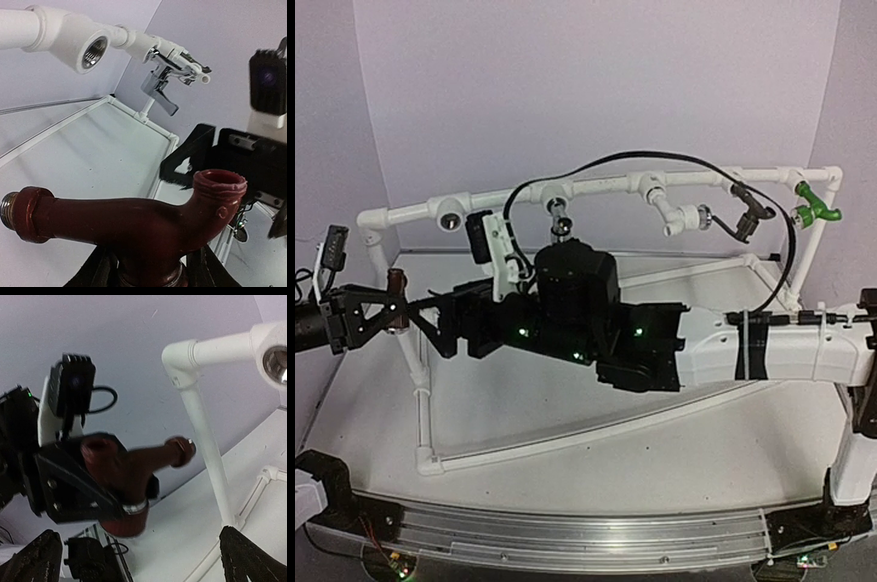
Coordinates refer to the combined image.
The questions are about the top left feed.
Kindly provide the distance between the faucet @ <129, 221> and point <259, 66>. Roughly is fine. approximately 15 centimetres
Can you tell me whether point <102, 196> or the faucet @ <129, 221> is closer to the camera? the faucet @ <129, 221>
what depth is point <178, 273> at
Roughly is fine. approximately 7 centimetres
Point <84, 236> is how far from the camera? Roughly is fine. approximately 8 centimetres
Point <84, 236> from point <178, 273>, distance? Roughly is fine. approximately 4 centimetres
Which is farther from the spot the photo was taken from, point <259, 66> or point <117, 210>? point <259, 66>
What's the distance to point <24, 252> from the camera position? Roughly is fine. approximately 31 centimetres
